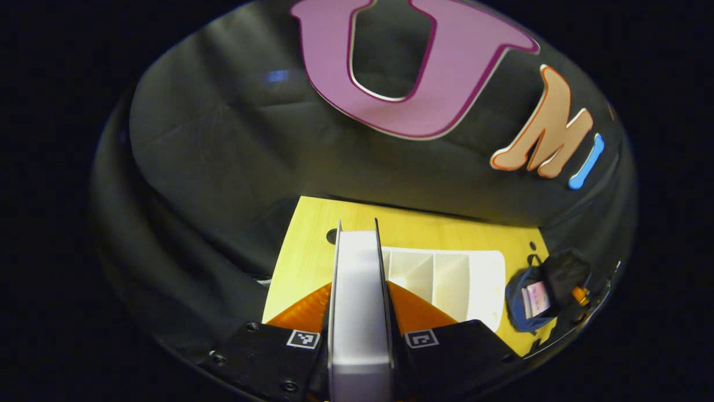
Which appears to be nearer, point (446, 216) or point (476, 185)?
point (476, 185)

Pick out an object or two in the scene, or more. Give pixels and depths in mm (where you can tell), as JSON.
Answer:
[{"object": "white bookshelf", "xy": [454, 278], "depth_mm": 341}, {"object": "schoolbag", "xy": [541, 296]}, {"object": "book", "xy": [361, 296], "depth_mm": 112}]

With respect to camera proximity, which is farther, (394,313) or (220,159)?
(220,159)

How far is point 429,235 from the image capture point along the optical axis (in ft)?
1.771

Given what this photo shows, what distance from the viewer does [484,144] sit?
0.281 metres

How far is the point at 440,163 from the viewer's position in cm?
35.7

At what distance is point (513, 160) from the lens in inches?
10.47

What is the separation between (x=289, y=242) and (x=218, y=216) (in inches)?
8.63

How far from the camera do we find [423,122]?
22.2 cm

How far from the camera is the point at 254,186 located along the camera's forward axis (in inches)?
16.71

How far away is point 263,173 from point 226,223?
0.196m

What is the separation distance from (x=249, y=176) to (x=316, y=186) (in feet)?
0.620

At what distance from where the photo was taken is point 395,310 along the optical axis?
0.309 feet

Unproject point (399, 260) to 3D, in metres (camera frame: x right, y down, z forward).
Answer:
(0.079, 0.125, 0.323)

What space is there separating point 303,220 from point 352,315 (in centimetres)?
45.3

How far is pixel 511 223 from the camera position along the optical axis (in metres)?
0.552

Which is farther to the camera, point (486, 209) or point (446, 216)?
point (446, 216)

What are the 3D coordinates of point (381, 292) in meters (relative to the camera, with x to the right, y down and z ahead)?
(0.017, 0.072, 0.115)
